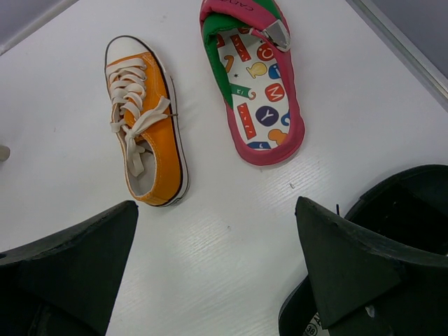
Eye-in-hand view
To bring the flip-flop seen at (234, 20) to the orange sneaker, should the robot move it toward the left or the right side of the image?
=> left
Considering only width, is the orange sneaker too wide to pass between fingers opened to 3cm?
=> Yes.
Judging by the image, which way, down or up, should the flip-flop go to reach the orange sneaker?
=> down
